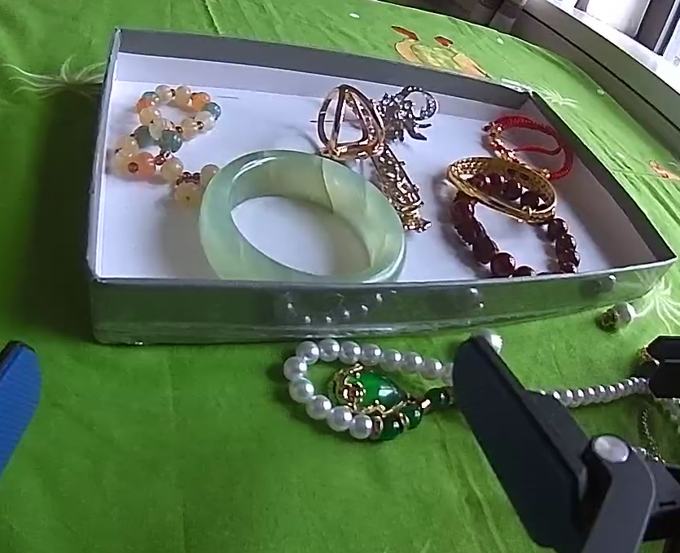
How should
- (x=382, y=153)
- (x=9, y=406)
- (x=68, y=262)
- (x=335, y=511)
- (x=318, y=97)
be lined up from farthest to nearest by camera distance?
(x=318, y=97) → (x=382, y=153) → (x=68, y=262) → (x=335, y=511) → (x=9, y=406)

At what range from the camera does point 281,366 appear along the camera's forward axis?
160mm

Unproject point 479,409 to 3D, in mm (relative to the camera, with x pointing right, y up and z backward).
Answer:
(32, -30, -107)

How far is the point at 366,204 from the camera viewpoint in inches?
7.93

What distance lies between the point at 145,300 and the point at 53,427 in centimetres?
4.6

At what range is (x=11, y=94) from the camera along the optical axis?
0.203 m

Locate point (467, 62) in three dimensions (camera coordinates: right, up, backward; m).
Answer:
(0.131, 0.201, -0.446)

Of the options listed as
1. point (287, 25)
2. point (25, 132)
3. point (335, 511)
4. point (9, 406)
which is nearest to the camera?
point (9, 406)

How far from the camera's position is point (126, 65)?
8.97 inches

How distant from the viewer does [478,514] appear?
147 mm

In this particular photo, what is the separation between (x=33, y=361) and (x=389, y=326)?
116 millimetres

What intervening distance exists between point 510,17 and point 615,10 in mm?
360

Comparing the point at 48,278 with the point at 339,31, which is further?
the point at 339,31

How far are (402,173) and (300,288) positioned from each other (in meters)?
0.123

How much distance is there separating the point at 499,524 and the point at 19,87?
28.8cm

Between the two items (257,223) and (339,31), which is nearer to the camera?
(257,223)

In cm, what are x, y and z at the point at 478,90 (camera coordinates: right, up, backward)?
(10.0, 12.5, -32.5)

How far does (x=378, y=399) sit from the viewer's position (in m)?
0.159

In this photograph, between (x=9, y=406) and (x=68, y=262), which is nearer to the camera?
(x=9, y=406)

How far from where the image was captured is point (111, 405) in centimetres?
13.1

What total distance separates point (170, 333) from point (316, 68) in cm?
19.4

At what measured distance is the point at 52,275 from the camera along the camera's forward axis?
0.493 feet

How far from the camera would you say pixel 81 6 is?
29.7 centimetres
